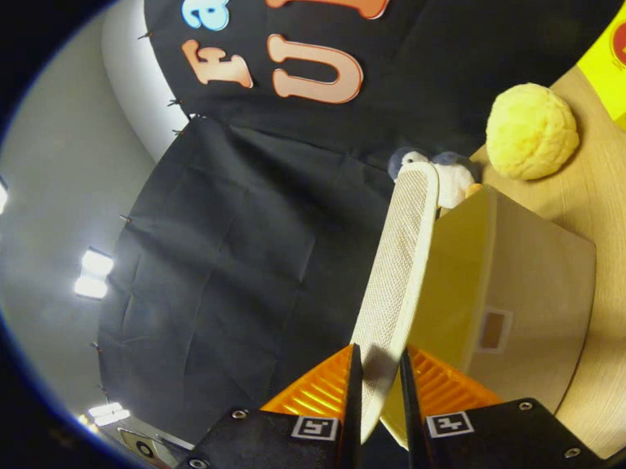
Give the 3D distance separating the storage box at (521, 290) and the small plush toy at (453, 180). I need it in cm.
40.7 cm

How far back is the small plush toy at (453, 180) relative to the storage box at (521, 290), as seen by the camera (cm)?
34.0 cm

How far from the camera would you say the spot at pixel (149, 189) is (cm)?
112.7 cm

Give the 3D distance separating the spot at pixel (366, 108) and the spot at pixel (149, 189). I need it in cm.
106.4 cm

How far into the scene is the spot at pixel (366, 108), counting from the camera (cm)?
72.6 cm

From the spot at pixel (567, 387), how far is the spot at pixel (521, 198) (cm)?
34.8 cm

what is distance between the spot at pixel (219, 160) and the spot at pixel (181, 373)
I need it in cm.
106.8 cm

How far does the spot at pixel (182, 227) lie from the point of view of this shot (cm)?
105.7 cm

